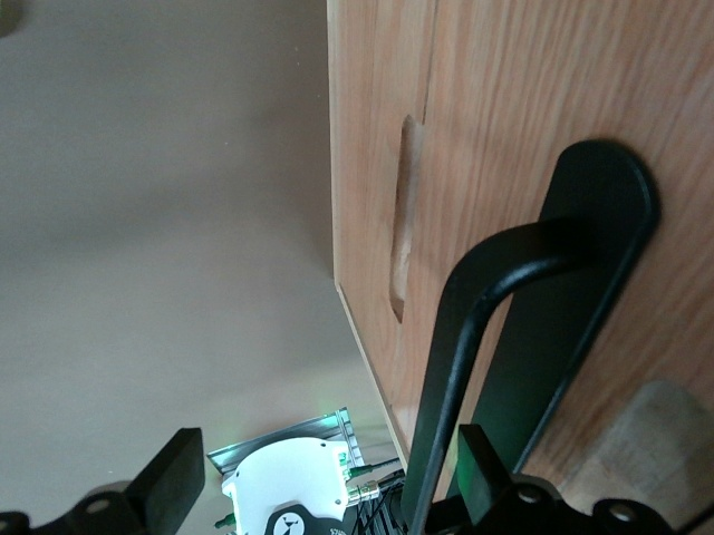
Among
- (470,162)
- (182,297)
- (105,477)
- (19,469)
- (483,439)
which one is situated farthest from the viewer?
(105,477)

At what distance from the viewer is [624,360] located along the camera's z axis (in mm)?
104

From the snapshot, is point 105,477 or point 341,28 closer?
point 341,28

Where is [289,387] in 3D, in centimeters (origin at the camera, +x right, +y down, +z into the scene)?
(-8.8, 14.1, 53.7)

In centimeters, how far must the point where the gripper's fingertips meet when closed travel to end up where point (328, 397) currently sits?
42.9

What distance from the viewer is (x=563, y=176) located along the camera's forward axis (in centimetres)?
10.8

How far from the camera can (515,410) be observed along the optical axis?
14.7cm

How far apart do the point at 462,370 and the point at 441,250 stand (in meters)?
0.084

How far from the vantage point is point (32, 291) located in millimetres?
357

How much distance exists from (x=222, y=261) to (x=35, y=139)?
0.160m

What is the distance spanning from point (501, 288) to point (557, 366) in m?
0.039

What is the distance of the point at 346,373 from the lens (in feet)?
1.821

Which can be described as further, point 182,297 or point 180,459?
point 182,297

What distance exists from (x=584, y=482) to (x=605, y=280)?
0.215 ft

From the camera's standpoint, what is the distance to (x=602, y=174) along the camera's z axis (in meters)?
0.097

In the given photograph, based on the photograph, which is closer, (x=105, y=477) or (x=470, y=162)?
(x=470, y=162)

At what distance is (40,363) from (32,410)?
0.236 feet

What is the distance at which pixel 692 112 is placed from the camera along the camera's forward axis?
3.11 inches

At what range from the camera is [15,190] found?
1.000 ft

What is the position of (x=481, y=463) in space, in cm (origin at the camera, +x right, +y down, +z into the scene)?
(3.4, 5.3, 12.0)

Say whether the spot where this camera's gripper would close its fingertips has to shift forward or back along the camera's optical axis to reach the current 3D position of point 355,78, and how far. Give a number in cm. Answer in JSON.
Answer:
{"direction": "forward", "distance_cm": 10.3}

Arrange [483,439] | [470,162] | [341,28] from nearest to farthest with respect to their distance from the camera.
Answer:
[483,439] → [470,162] → [341,28]

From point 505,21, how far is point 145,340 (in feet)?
1.366

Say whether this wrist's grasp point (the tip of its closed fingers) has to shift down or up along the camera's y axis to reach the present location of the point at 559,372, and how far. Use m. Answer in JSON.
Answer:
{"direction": "up", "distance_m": 0.024}

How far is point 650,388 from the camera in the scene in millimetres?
98

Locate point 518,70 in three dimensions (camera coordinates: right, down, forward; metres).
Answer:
(0.045, -0.058, 0.122)

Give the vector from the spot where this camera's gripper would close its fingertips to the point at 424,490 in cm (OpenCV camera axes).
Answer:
(3.7, 3.1, 0.1)
